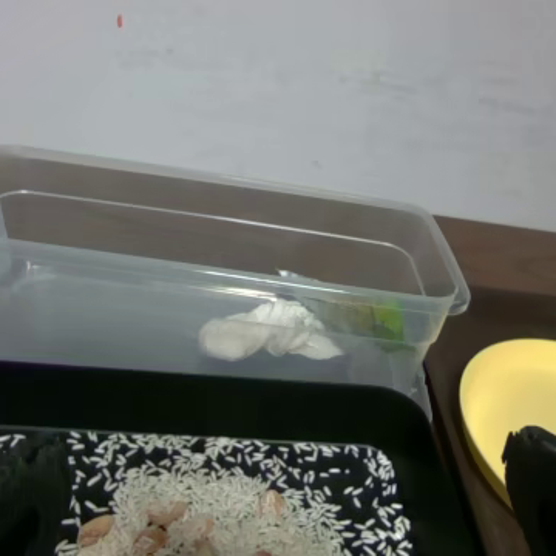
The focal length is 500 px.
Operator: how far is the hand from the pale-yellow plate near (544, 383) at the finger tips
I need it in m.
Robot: 0.327 metres
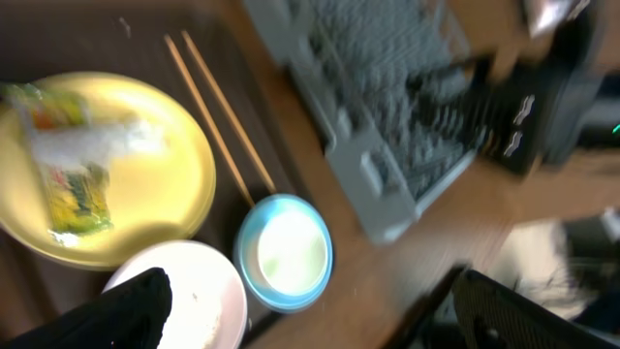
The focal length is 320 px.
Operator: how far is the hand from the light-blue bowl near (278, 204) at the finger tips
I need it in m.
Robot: 0.267 metres
